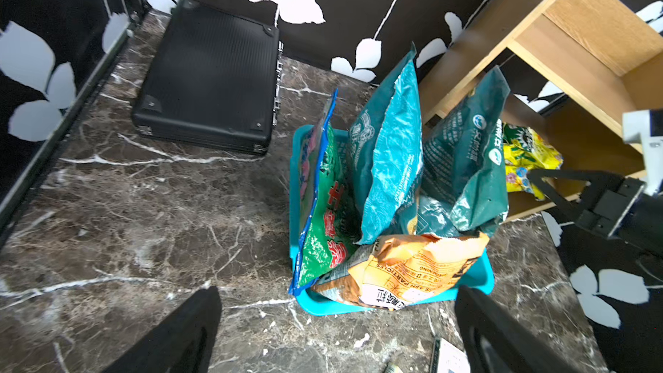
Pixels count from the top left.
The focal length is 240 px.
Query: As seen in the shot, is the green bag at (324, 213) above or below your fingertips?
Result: above
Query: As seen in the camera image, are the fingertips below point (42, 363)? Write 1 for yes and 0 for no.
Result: 0
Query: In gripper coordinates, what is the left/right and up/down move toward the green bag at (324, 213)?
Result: 1.6 centimetres left, 8.0 centimetres down
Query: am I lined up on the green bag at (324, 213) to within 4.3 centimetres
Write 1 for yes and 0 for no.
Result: 0
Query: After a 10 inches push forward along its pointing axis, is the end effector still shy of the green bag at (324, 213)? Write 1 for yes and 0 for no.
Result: 0
